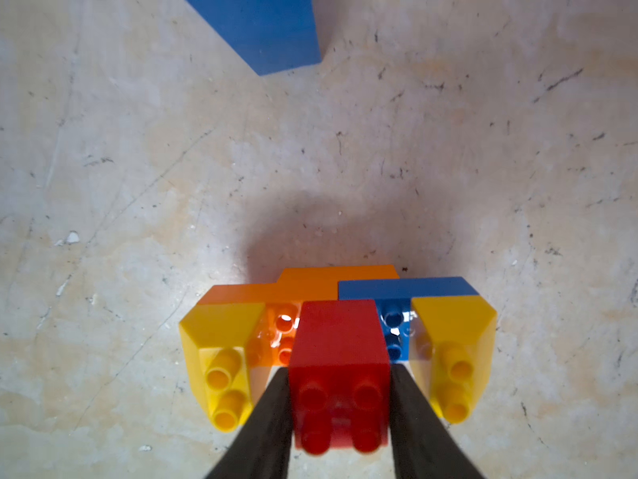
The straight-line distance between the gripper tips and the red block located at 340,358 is 2.1 centimeters.
